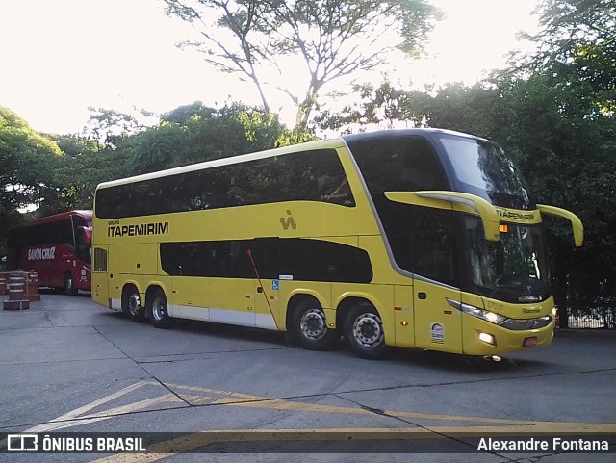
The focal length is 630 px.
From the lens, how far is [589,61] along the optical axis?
17609 mm

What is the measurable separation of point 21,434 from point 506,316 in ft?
22.3

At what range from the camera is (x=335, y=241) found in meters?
11.7

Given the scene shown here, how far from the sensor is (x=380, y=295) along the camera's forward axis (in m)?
10.9

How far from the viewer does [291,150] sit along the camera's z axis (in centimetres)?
1274

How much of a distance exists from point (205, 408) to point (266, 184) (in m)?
6.48

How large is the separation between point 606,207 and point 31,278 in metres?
19.5

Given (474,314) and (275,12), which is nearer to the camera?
(474,314)

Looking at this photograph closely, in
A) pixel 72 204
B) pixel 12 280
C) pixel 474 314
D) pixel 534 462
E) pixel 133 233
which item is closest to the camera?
pixel 534 462

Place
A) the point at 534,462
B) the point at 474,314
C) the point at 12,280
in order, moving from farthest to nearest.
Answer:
the point at 12,280
the point at 474,314
the point at 534,462

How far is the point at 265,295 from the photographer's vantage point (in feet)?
43.2

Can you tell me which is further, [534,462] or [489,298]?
[489,298]

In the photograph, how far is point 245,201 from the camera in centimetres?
1359

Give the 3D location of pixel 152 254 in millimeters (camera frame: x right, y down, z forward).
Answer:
(-4025, 598, 16406)

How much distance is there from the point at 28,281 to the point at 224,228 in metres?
12.2

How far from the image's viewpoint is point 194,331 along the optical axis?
15.6 metres

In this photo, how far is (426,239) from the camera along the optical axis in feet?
33.8

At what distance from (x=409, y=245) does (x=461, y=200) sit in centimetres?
128

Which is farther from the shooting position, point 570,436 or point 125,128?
point 125,128

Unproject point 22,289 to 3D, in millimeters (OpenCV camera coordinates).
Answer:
(-9310, 1884, 20672)

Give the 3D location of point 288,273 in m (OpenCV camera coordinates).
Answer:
(-0.39, 0.85, 12.66)

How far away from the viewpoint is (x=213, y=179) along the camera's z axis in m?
14.4

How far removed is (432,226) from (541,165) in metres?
5.86
